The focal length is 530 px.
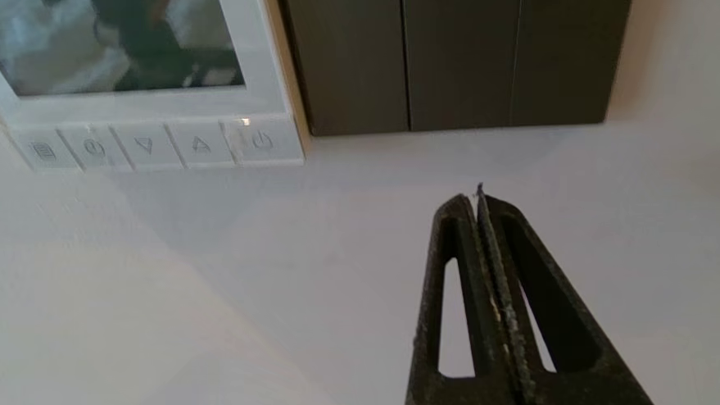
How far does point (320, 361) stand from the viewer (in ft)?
0.76

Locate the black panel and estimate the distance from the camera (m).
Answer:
(450, 29), 0.124 m

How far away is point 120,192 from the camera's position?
7.58 inches

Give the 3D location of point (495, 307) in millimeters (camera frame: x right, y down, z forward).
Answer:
(25, 19, 92)

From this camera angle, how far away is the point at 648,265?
181mm

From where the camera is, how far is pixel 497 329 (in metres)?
0.09

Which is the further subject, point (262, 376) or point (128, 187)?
point (262, 376)

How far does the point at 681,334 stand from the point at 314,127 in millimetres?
169

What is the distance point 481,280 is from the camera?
0.10 meters

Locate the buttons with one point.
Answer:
(148, 144)

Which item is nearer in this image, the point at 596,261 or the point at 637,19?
the point at 637,19

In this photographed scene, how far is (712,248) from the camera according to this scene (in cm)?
17.3

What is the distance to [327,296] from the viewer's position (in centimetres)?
20.9

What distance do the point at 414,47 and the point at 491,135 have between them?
0.150 feet

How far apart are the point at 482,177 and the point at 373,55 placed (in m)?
0.06

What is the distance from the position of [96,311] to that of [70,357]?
0.04 meters

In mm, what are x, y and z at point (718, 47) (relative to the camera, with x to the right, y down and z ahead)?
(95, -41, 134)

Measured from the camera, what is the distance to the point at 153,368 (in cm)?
24.9

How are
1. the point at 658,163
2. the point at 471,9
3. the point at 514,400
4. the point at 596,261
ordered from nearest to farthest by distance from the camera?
the point at 514,400
the point at 471,9
the point at 658,163
the point at 596,261
